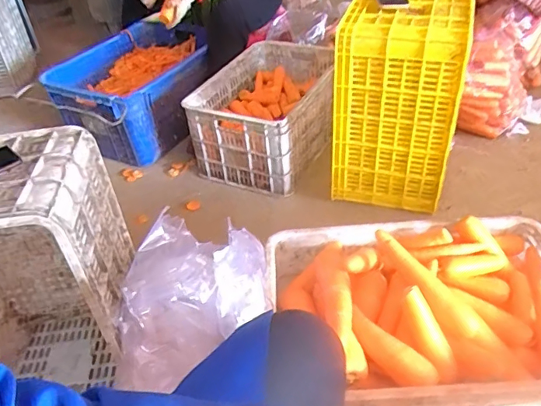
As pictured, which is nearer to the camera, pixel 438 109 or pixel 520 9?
pixel 438 109

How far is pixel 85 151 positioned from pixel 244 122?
0.557m

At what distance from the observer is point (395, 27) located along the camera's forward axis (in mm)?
1116

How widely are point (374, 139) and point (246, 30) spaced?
1012 mm

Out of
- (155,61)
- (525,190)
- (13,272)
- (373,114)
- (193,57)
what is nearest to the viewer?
(13,272)

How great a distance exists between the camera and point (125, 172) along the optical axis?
62.14 inches

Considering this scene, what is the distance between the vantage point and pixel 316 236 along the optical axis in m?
0.959

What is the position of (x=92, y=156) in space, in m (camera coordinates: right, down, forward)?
(-0.333, -0.086, 0.896)

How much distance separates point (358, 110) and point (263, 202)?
44.2 cm

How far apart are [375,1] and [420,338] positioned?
89.5 cm

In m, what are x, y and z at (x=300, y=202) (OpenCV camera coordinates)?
(0.091, -0.001, 1.477)

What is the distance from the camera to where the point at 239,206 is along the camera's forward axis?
5.008ft

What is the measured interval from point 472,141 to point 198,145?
0.897 meters

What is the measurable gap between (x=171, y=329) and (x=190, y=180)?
0.760 m

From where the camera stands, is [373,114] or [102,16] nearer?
[373,114]

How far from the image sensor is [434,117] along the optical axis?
119.9cm

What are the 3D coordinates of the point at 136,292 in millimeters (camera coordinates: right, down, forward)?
(-242, 162, 873)

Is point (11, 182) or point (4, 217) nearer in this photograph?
point (4, 217)

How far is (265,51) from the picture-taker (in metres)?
1.763

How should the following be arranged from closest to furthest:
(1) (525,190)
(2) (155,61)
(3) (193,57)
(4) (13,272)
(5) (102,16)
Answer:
(4) (13,272) < (1) (525,190) < (3) (193,57) < (2) (155,61) < (5) (102,16)

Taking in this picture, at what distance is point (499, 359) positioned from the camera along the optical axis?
74.0 centimetres

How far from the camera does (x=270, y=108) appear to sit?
1.617 m

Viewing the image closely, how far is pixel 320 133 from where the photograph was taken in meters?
1.602
